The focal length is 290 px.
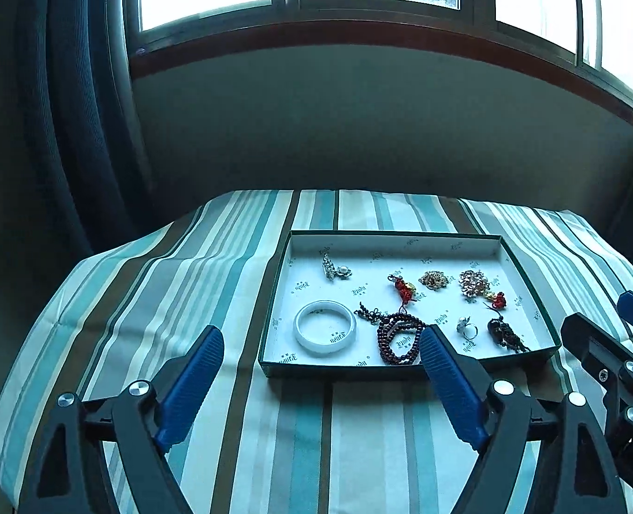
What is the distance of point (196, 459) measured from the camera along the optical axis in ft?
0.633

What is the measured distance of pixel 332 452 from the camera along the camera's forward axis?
20.4cm

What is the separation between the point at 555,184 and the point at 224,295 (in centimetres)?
107.9

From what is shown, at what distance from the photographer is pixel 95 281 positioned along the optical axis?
0.373 m

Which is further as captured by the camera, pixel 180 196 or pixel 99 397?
pixel 180 196

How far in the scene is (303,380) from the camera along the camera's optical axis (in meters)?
0.262

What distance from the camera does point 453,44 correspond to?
1.722 feet

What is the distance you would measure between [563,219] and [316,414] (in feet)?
2.378

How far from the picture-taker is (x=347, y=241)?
0.401 metres

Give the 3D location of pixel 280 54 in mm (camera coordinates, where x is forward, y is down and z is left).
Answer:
(589, -514, 95)

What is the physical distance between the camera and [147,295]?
355 mm

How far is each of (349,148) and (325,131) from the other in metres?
0.080

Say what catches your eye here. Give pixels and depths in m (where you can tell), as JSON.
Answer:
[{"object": "dark tasselled charm", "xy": [504, 333], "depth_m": 0.276}, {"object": "worktop", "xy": [211, 289], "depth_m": 0.362}, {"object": "red-corded charm", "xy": [404, 289], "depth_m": 0.338}, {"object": "white bangle", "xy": [325, 333]}, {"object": "dark bead strand", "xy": [399, 338]}, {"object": "tray", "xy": [276, 322], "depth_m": 0.310}]

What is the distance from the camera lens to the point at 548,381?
0.722 feet

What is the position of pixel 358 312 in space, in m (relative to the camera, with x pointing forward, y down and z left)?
(0.321, 0.064, -0.048)

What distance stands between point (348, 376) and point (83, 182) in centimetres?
79.1

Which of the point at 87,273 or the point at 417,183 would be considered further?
the point at 417,183

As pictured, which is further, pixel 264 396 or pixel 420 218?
pixel 420 218
